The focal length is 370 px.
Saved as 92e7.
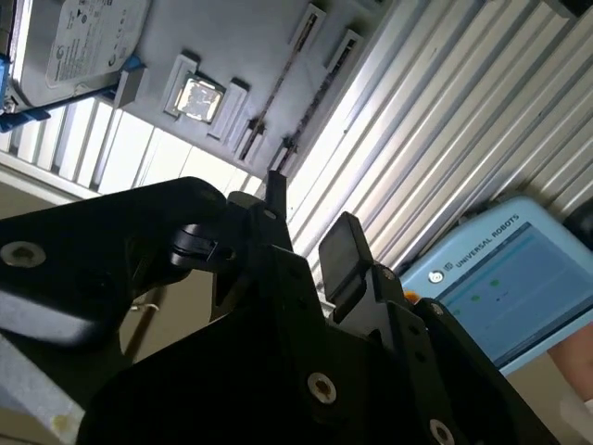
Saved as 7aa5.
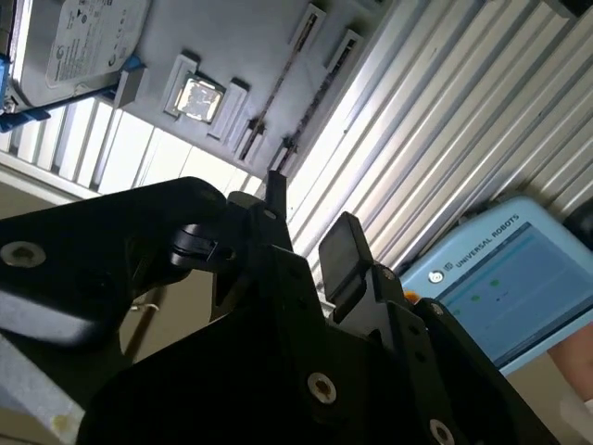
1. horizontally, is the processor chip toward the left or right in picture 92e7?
left
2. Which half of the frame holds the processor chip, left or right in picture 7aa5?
left
